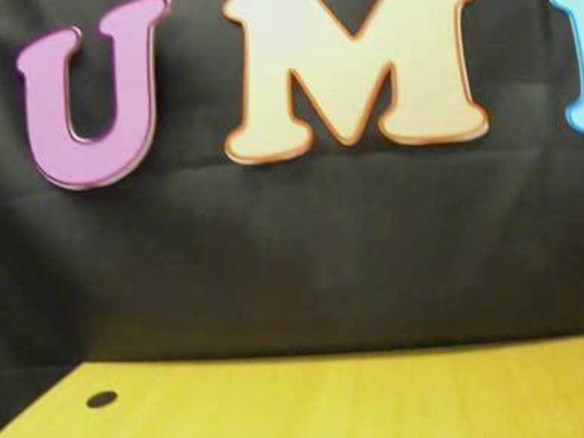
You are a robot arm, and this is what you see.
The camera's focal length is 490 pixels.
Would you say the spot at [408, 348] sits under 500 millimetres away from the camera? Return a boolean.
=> false
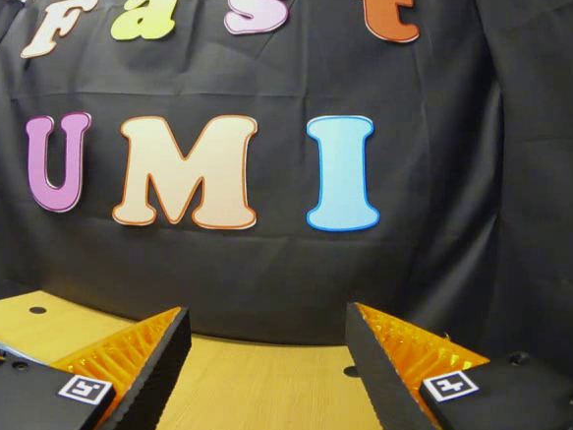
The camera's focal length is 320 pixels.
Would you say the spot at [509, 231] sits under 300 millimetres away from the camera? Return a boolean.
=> false
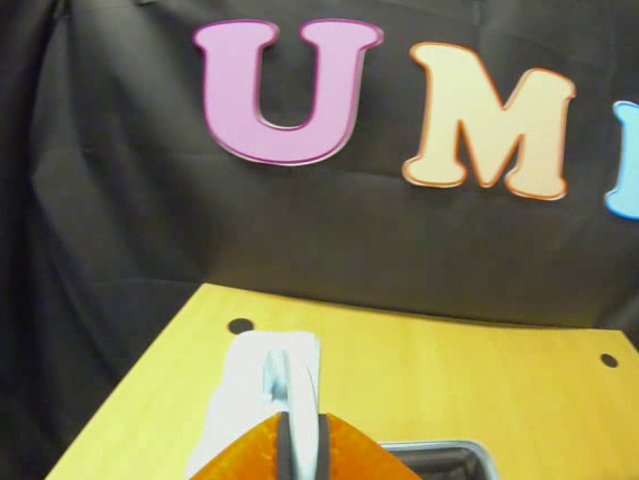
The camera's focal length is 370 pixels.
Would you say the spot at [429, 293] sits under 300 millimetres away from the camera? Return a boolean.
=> false
